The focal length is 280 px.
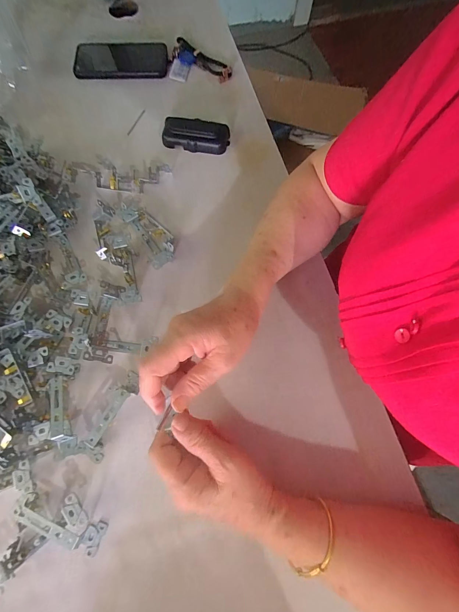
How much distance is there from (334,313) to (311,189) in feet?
0.537

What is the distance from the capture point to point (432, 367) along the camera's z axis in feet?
0.675

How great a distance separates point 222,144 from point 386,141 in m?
0.290

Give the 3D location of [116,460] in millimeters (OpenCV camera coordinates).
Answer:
(-134, 183, 329)

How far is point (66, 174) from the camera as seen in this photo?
41.9 centimetres

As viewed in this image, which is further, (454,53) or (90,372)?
(90,372)

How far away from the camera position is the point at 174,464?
0.832 ft

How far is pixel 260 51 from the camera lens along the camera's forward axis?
6.590 ft

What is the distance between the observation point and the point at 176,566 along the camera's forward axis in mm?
300

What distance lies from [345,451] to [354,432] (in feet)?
0.081

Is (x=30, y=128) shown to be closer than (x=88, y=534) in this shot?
No

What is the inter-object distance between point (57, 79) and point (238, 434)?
65.3 centimetres

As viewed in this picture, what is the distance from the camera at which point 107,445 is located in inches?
13.07

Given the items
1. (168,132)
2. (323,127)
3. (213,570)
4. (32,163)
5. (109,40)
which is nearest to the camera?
(213,570)

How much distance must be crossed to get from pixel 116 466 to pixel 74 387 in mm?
109

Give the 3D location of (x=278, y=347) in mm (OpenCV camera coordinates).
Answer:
(65, 56, 373)

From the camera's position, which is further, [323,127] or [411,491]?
[323,127]

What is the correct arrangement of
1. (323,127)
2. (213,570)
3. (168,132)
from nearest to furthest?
(213,570), (168,132), (323,127)

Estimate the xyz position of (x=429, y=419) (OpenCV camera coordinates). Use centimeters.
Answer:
(15.8, 8.9, 21.9)

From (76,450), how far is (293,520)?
23.5cm

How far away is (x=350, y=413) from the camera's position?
344mm

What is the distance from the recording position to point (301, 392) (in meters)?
0.353

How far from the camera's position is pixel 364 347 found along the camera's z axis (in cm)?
26.1
